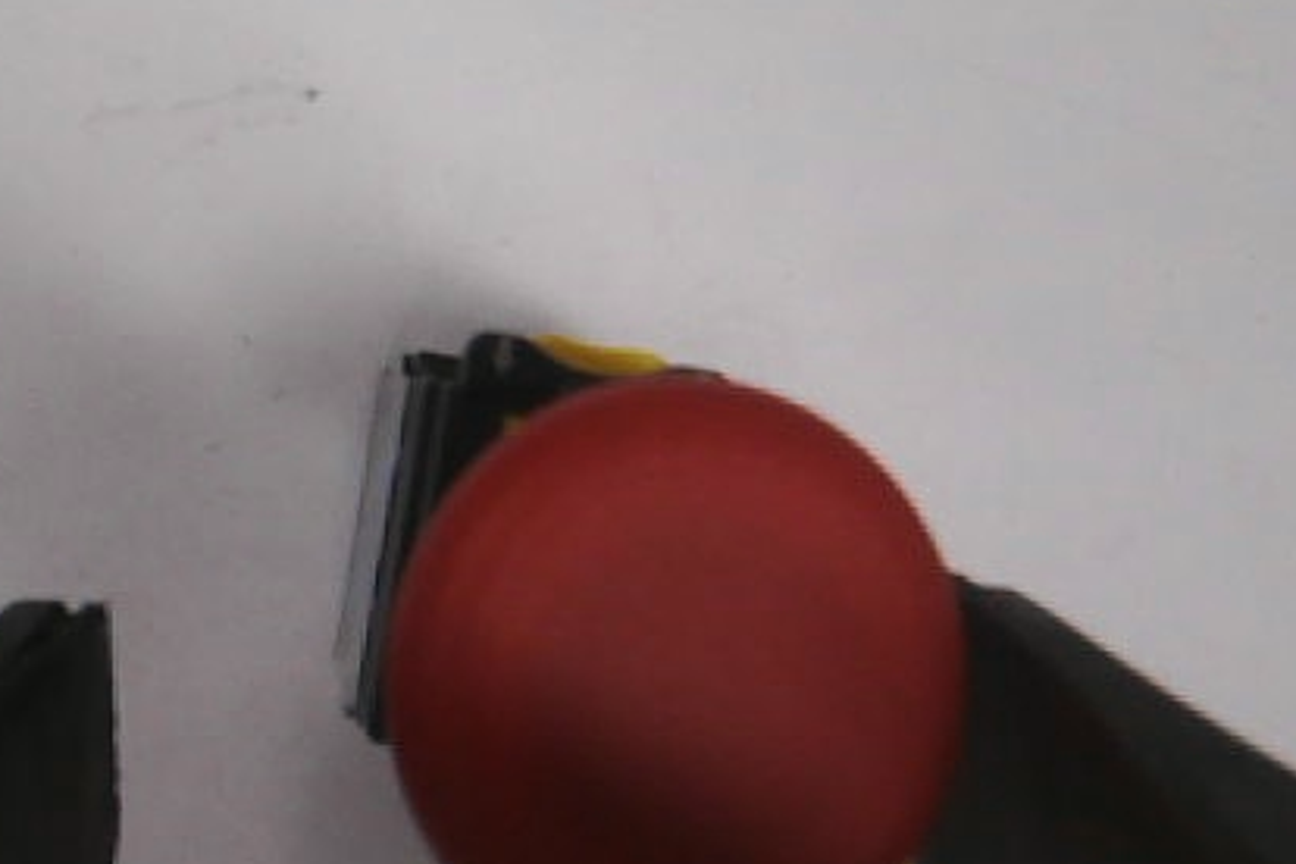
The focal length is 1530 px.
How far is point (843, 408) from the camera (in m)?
0.183
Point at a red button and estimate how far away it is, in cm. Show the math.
Position in the image: (674, 662)
Endpoints: (389, 680), (962, 680)
Size in pixels = 962 - 389 = 573 px
Real size ~ 3.9 cm
Distance = focal length * real size / size in pixels = 1530 * 3.9 / 573 = 10.4 cm
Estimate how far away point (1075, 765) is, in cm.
9.4
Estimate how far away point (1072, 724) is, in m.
0.096
